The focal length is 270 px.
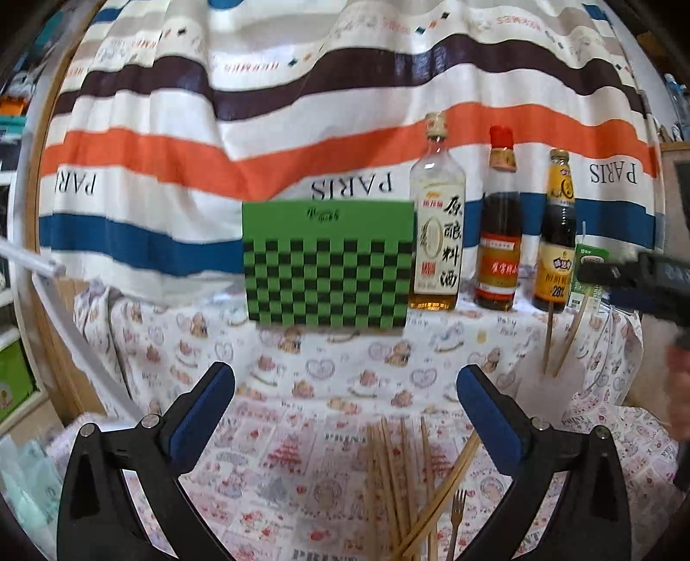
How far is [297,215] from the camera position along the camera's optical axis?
245mm

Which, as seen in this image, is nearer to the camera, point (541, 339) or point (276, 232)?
point (276, 232)

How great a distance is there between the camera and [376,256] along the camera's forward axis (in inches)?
9.96

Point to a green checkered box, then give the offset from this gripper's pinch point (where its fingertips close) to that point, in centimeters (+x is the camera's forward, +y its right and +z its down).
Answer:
(328, 263), offset (12.7, -1.4, -5.8)

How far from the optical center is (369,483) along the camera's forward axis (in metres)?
0.217

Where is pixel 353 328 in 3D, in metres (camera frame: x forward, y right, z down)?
(0.297, 0.011, 0.045)

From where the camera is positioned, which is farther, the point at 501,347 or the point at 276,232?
the point at 501,347

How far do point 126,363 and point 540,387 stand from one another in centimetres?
59.5

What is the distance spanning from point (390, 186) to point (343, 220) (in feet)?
0.535

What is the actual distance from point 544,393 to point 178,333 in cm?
47.5

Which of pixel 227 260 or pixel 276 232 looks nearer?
pixel 276 232

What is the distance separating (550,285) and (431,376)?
0.219 m

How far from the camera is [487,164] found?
11.51 inches

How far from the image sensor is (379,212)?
0.240 metres

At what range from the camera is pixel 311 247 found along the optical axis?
0.253m

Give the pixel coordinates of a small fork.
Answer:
(457,514)

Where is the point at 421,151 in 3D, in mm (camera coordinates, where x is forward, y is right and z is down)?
(340, 114, -200)

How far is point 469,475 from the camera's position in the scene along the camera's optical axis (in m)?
0.212

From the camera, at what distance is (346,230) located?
0.810 feet
